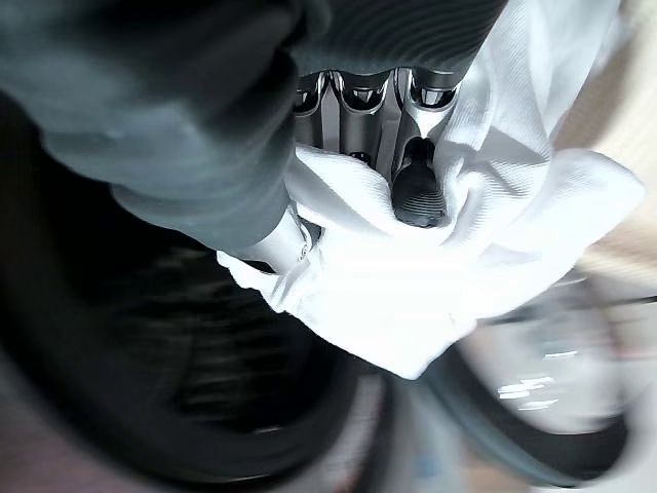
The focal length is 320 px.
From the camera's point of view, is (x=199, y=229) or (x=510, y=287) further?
(x=510, y=287)

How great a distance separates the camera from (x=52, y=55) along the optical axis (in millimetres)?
41

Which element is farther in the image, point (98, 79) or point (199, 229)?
point (199, 229)

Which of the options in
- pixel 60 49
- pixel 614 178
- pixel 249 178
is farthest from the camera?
pixel 614 178

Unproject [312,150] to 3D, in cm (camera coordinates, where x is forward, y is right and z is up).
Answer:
(10.3, 0.0, 3.6)

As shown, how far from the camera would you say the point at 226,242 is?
0.307ft

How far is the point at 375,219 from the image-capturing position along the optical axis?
0.343 feet

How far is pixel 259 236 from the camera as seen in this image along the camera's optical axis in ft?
0.31

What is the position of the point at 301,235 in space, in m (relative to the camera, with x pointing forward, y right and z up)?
(0.108, -0.004, 0.009)

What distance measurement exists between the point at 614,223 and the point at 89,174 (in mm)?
162

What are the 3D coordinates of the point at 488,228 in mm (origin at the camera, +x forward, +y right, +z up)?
(103, 55, 11)

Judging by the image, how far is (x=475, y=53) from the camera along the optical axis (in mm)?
70

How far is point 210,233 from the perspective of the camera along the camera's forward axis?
8.7cm

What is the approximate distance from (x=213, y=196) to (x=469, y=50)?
0.202 ft

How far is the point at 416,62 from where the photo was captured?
0.07 meters

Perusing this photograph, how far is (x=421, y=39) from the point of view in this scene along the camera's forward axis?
0.06 m

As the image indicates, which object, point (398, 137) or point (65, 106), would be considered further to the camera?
point (398, 137)

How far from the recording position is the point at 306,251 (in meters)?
0.12

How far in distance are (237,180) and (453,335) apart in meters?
0.14

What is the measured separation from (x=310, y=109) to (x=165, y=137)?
6.1 cm

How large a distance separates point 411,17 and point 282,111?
28mm

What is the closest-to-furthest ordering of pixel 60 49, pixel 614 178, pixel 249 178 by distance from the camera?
pixel 60 49, pixel 249 178, pixel 614 178
